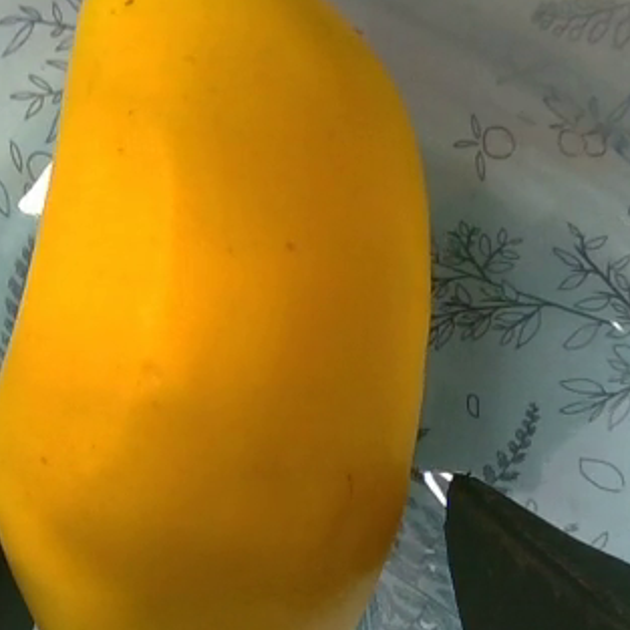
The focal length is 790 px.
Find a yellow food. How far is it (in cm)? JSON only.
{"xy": [206, 405], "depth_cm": 9.6}
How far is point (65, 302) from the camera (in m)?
0.098
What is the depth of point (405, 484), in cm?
12.4
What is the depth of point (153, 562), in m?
0.101
